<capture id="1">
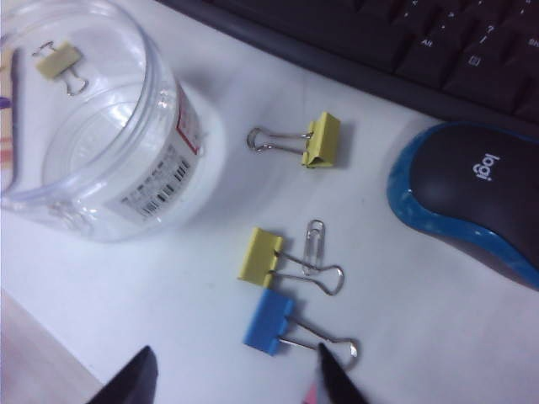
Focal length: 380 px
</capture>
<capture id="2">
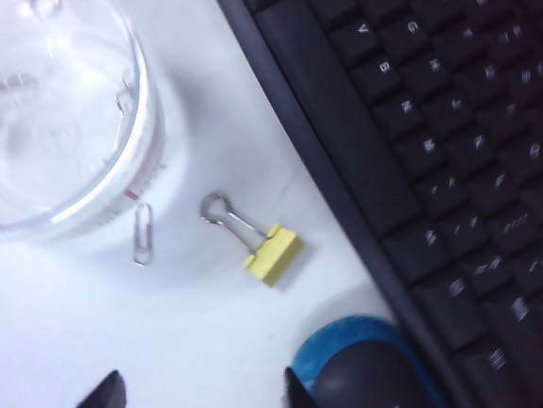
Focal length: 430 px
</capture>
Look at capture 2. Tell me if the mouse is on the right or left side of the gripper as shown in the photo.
right

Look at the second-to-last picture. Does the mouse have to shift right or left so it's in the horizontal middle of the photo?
left

